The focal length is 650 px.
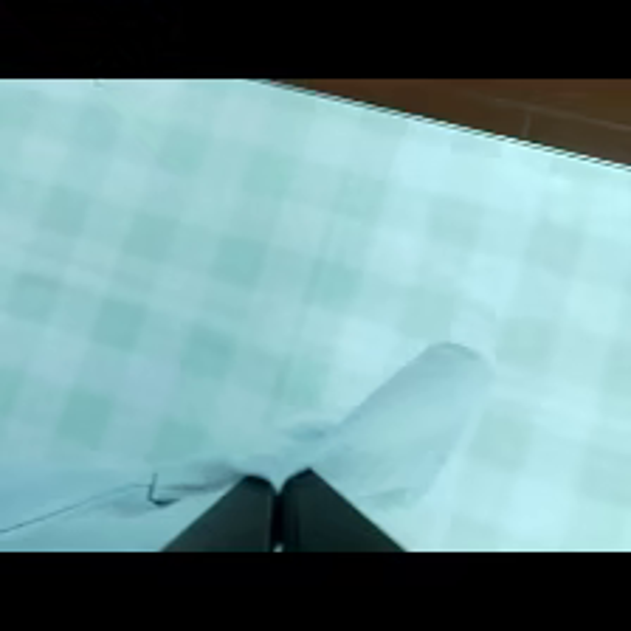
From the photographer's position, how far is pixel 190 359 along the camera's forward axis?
1.701 feet

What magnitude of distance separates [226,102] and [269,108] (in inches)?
1.45

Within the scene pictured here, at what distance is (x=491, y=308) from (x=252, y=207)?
0.21 metres

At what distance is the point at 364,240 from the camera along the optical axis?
520mm

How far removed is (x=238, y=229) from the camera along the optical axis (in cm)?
53.3

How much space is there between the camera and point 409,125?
1.744 ft

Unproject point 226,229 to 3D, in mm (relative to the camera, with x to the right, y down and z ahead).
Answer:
(-39, -101, 534)

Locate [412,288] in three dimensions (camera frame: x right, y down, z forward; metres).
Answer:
(0.110, -0.049, 0.510)

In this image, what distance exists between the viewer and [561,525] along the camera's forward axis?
470mm

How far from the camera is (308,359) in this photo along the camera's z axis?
50.8 centimetres

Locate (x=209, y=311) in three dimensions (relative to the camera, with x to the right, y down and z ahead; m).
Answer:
(-0.052, -0.032, 0.524)

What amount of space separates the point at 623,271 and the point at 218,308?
314mm

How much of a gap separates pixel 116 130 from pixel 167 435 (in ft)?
0.87

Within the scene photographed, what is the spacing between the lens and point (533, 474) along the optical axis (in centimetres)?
47.7

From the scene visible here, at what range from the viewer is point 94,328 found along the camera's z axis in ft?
1.74

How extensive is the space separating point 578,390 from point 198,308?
299 mm

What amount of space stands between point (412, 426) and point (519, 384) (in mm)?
87

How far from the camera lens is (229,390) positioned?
511 millimetres
